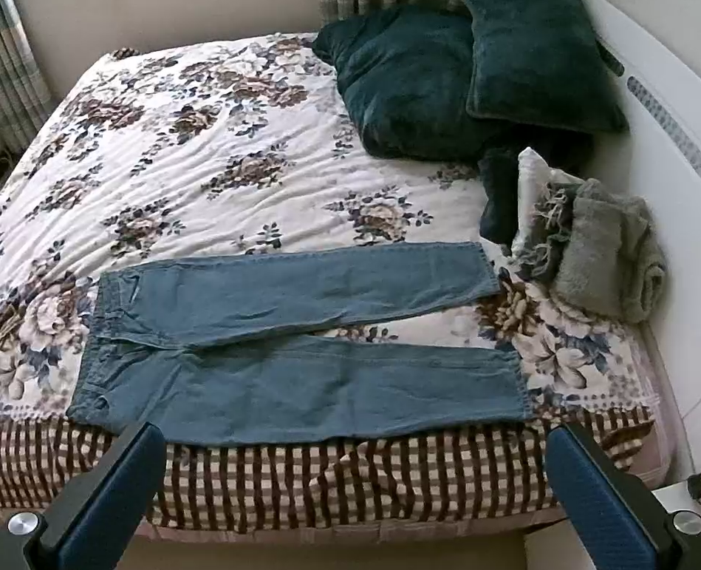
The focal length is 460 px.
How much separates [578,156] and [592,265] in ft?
1.498

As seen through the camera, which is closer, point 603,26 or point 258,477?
point 258,477

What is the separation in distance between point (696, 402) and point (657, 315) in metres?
0.244

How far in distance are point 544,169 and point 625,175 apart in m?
0.304

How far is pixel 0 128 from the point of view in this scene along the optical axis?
2.075 meters

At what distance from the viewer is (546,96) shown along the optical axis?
1026 mm

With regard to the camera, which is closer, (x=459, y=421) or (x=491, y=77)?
(x=459, y=421)

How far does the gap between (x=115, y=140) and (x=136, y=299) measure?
2.479ft

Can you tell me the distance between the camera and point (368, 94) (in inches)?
49.55

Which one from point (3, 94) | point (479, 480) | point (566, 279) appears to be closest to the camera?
point (479, 480)

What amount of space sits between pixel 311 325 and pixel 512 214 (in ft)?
1.812

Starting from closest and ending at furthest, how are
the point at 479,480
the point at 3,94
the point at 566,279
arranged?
the point at 479,480, the point at 566,279, the point at 3,94

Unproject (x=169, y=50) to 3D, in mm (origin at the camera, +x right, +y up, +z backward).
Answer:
(-839, 1086, -1786)

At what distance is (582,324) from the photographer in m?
0.920

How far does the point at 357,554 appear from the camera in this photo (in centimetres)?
104.9

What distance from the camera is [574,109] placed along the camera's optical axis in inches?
40.14

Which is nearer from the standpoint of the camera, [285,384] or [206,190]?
[285,384]

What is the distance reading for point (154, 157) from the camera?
1.298 m

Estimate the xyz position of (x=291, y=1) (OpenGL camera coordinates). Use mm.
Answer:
(-287, 1364, -1866)

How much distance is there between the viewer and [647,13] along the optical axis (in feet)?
2.911

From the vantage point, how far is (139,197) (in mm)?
1180

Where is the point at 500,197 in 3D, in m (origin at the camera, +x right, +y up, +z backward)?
(0.363, 0.213, -1.049)

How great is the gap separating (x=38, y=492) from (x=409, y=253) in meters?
0.995
